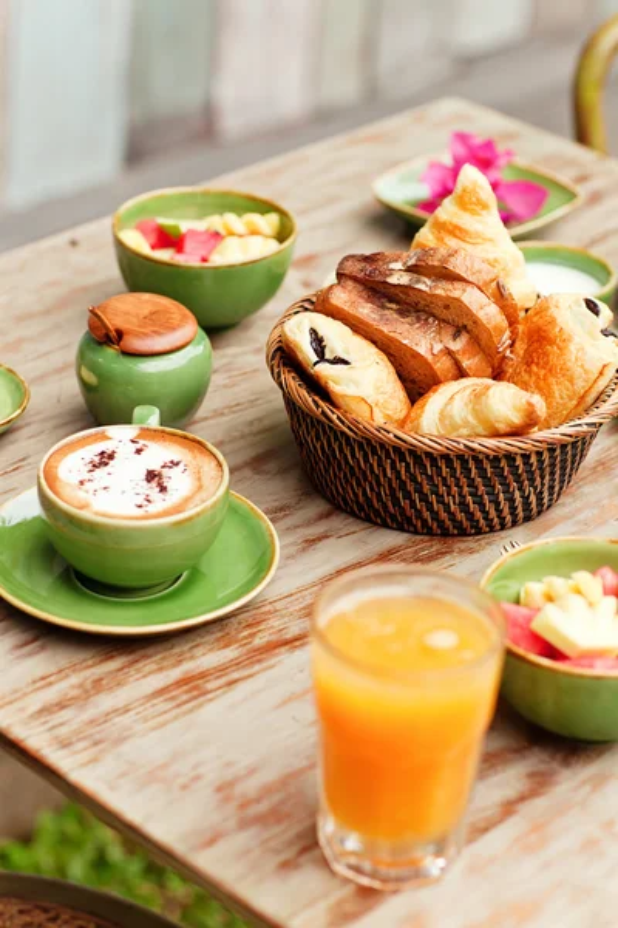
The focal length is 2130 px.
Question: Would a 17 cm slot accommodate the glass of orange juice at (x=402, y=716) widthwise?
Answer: yep

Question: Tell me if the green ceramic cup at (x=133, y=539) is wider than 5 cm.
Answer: yep

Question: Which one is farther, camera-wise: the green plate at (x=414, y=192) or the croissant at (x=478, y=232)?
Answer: green plate

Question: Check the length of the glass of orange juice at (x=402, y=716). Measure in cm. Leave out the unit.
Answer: 13.8

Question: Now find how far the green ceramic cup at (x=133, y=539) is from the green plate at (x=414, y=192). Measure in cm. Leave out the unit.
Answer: 55.0

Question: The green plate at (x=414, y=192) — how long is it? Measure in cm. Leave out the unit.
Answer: 14.8

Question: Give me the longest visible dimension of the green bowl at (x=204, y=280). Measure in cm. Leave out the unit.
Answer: 11.0

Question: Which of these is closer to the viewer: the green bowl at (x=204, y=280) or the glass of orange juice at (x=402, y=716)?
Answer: glass of orange juice

